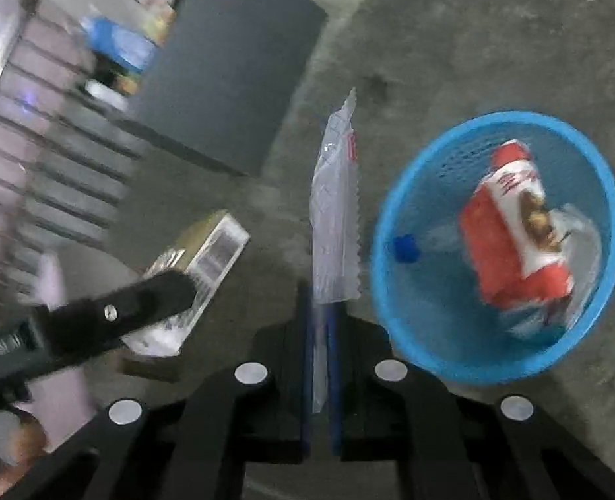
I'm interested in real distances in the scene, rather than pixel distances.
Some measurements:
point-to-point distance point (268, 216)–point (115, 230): 144.1 cm
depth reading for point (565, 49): 48.3 cm
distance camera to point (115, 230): 204.6 cm
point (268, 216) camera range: 95.8 cm
